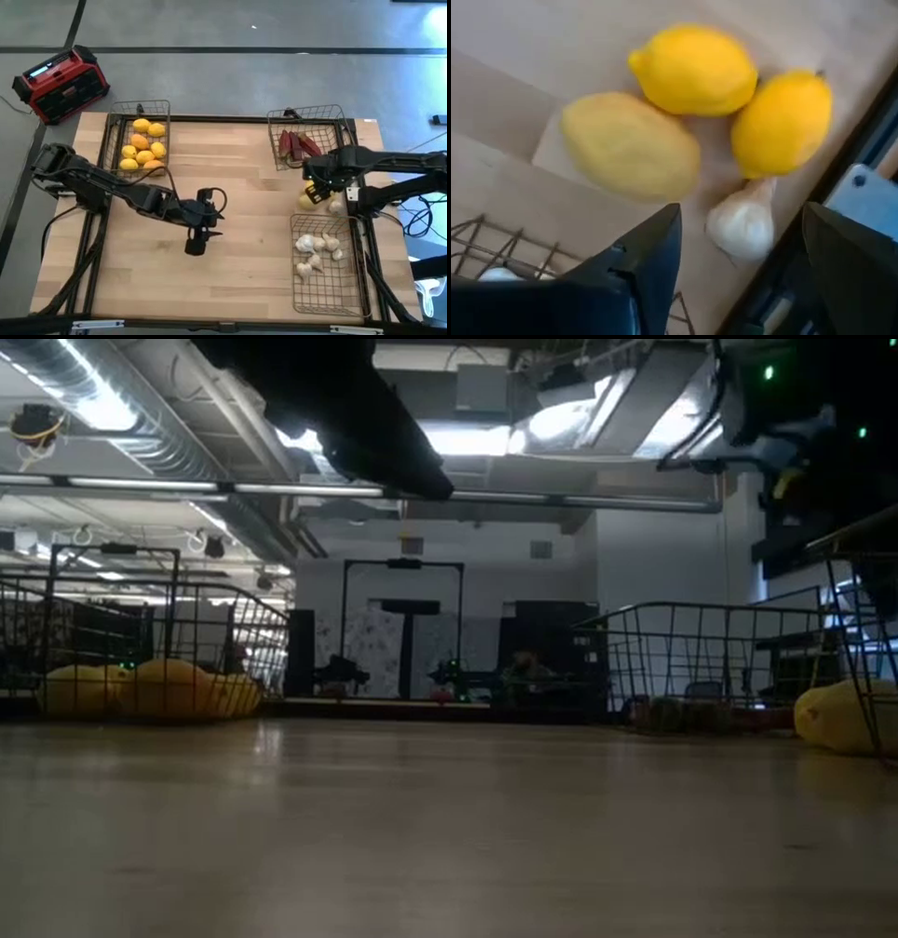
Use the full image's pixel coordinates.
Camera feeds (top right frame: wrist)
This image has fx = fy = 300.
What width must the gripper clear to close on the loose lemons located at x=692, y=69?
=> 45 mm
Quick question, how long is the loose lemons located at x=692, y=69?
=> 66 mm
How far back from the lens is the loose lemons located at x=692, y=69?
=> 148 mm
